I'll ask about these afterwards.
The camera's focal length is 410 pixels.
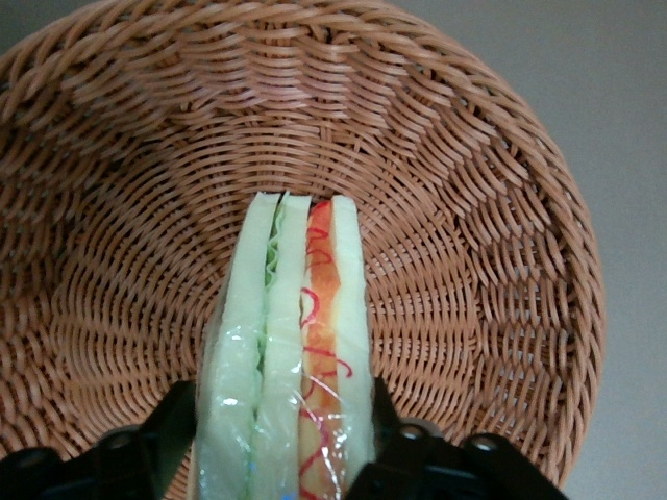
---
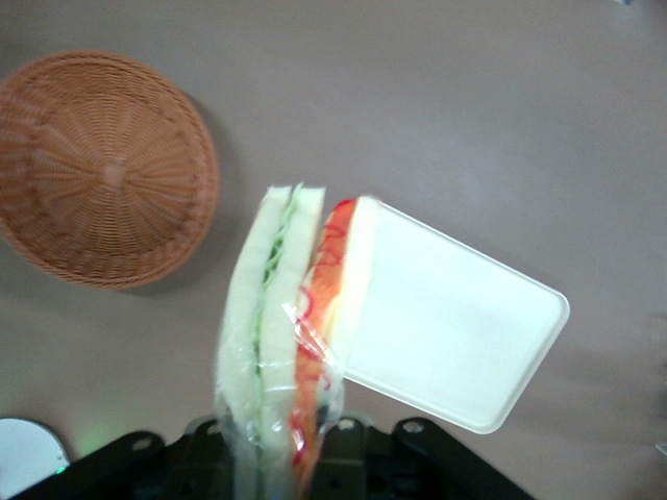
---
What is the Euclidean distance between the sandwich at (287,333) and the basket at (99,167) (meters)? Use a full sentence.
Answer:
Between the sandwich at (287,333) and the basket at (99,167), the distance is 0.55 metres.
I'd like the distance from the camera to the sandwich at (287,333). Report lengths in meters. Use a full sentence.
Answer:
The camera's distance to the sandwich at (287,333) comes out to 0.11 metres.
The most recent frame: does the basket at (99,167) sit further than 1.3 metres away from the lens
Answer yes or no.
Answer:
no
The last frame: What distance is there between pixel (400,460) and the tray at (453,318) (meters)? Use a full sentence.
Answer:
As the crow flies, pixel (400,460) to the tray at (453,318) is 0.55 metres.
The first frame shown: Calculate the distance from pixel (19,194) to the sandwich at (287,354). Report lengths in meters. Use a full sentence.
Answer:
Going straight from pixel (19,194) to the sandwich at (287,354) covers 0.13 metres.
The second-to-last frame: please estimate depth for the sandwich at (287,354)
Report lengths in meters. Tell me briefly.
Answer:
The sandwich at (287,354) is at a depth of 0.14 metres.
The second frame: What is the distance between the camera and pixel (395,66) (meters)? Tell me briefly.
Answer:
The z-distance from the camera to pixel (395,66) is 0.55 metres.
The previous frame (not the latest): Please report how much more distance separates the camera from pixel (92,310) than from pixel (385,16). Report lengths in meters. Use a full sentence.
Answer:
Pixel (92,310) sits deeper in the scene than pixel (385,16), by 0.04 metres.
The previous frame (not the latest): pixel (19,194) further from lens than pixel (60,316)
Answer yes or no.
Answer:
no
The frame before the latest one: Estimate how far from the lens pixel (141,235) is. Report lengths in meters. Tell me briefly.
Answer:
From the lens, pixel (141,235) is about 0.20 metres away.
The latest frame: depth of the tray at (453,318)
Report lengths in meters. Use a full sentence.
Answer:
The estimated depth of the tray at (453,318) from the camera is 0.63 metres.
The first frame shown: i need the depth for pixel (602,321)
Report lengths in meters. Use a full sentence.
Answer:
The estimated depth of pixel (602,321) from the camera is 0.18 metres.
